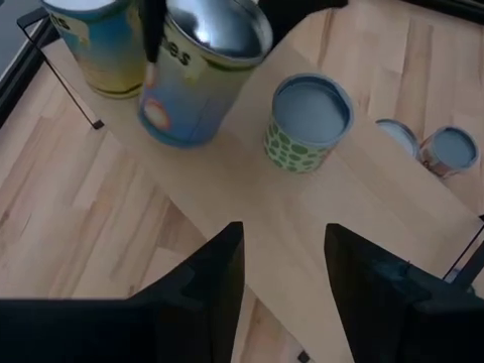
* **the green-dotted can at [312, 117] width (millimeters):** 58
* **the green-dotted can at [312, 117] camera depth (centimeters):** 25.3
